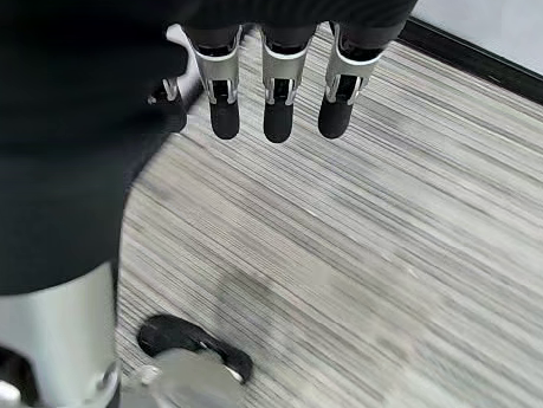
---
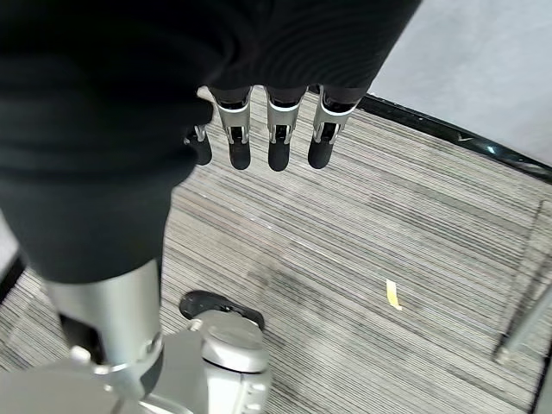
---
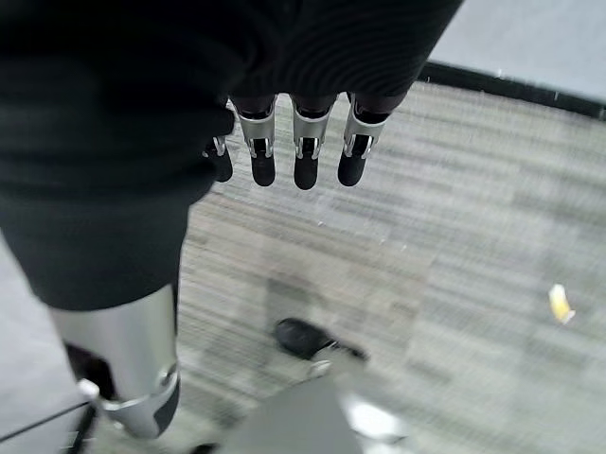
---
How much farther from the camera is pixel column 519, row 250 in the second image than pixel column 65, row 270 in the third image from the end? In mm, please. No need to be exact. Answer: 536 millimetres
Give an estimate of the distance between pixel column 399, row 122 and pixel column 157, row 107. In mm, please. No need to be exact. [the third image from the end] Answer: ~685 millimetres
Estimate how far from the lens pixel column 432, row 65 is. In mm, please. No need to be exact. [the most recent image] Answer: ~651 millimetres
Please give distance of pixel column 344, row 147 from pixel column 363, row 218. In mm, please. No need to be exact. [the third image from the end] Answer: ~134 millimetres
